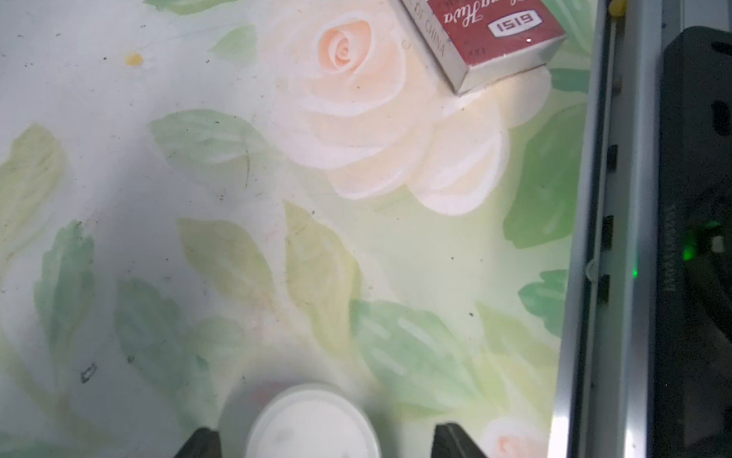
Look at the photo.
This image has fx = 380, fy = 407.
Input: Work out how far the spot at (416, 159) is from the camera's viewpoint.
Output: 15.5 cm
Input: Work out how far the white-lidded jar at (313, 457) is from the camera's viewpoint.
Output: 9.1 cm
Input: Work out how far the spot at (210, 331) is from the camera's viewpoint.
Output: 12.6 cm
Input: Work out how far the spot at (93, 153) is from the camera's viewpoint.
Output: 14.0 cm
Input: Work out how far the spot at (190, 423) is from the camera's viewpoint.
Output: 11.7 cm
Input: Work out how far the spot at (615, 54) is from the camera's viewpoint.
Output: 18.5 cm
